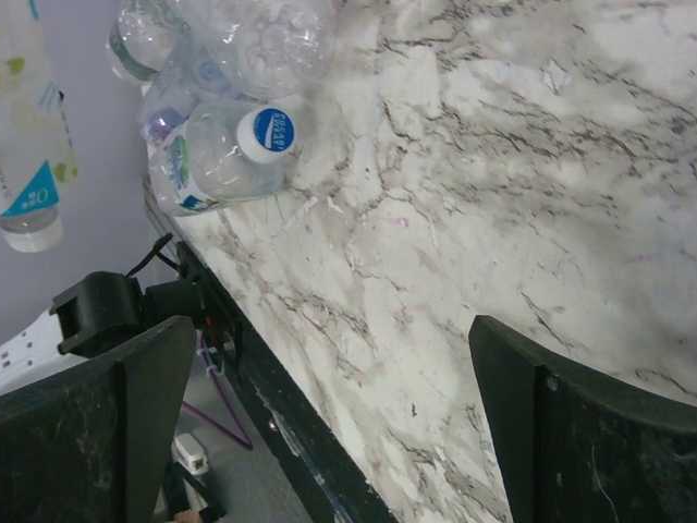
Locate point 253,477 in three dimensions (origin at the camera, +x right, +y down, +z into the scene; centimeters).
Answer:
(-11.6, 26.4, 57.2)

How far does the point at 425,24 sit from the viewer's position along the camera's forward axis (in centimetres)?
20.0

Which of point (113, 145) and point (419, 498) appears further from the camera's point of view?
point (113, 145)

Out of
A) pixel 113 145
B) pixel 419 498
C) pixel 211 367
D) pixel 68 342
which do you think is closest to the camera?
pixel 419 498

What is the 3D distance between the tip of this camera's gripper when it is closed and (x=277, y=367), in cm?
29.7

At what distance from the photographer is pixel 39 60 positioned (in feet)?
0.701

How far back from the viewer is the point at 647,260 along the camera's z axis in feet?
0.474

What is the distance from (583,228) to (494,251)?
40 mm

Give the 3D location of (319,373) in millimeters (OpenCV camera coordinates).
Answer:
(-22, 84, 356)

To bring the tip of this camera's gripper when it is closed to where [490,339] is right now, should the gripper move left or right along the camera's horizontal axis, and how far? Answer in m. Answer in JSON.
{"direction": "right", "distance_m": 0.045}

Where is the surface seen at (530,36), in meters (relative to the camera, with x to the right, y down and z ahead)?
(0.063, -0.078, 0.162)

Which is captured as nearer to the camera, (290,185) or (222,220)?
(290,185)

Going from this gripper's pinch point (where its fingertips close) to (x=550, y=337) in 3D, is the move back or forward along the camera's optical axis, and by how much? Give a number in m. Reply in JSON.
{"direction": "forward", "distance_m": 0.030}

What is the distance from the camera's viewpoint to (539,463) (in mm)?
96

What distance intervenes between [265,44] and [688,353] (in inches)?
8.84

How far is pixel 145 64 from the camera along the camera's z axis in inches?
16.26

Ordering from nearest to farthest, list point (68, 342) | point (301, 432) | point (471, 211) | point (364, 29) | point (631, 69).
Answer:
point (631, 69) < point (471, 211) < point (364, 29) < point (301, 432) < point (68, 342)

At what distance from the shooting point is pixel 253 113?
264mm

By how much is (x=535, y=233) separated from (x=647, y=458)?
4.89 inches

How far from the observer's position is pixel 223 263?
0.496 m

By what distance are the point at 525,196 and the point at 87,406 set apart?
0.154 meters

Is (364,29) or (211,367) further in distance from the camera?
(211,367)

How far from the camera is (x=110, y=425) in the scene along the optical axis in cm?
9.6

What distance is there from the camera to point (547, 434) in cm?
9.3

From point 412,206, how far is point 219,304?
343 mm

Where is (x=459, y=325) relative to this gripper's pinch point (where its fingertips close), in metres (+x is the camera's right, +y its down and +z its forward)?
(0.058, 0.010, 0.071)

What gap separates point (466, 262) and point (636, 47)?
101 mm
